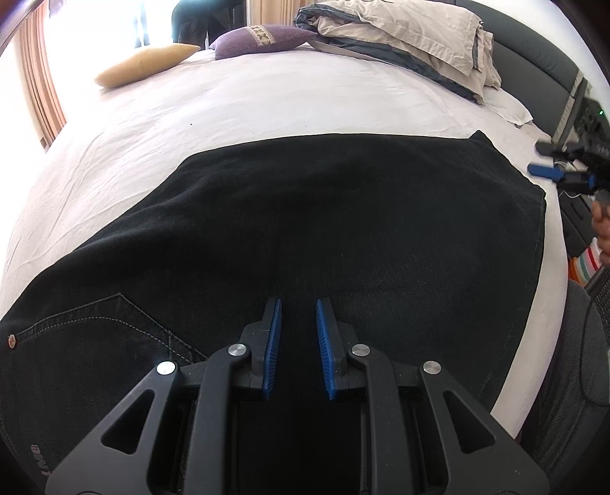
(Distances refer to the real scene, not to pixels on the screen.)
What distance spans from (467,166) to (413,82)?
22.09 inches

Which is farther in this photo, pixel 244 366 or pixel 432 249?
pixel 432 249

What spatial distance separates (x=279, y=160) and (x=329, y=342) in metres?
0.133

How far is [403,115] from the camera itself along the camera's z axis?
31.4cm

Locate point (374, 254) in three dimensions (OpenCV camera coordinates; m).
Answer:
(0.047, 0.006, 0.139)

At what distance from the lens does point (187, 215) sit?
0.128 meters

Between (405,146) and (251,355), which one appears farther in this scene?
(405,146)

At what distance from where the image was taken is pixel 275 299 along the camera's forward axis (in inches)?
4.31

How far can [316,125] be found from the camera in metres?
0.254

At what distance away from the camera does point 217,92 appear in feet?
1.107

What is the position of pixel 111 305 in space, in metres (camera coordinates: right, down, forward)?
(-0.110, 0.035, 0.100)

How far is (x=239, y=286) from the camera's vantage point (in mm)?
119

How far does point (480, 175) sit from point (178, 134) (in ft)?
1.211

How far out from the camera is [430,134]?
0.922 feet

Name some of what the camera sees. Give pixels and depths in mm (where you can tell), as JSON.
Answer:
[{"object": "yellow cushion", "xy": [145, 63]}, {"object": "white sheet", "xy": [266, 99], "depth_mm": 306}, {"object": "purple cushion", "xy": [259, 39]}, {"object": "dark headboard", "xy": [541, 57]}]

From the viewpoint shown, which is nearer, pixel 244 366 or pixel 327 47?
pixel 244 366

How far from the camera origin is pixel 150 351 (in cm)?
9.0
